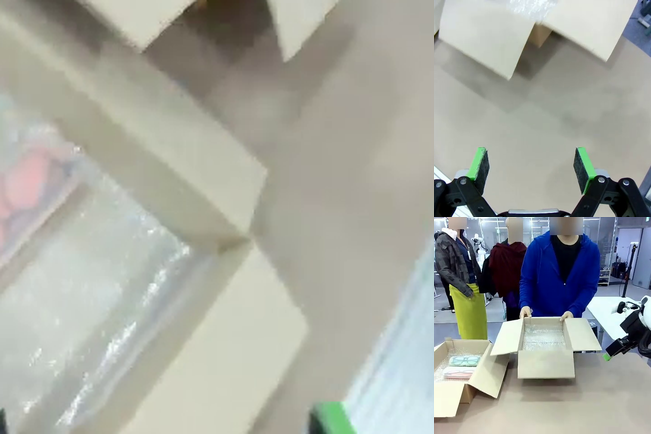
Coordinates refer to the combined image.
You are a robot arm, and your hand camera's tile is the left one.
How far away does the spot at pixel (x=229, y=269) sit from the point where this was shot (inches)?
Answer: About 16.8 in.
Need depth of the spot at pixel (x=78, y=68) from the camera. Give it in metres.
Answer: 0.433 m from the camera.
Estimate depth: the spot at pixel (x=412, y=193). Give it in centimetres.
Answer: That's 64.6 cm.
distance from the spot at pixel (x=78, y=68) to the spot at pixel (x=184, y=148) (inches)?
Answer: Estimated: 4.4 in.
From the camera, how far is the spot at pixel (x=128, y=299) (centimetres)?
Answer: Roughly 47.8 cm.
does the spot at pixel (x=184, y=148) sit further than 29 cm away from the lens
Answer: yes
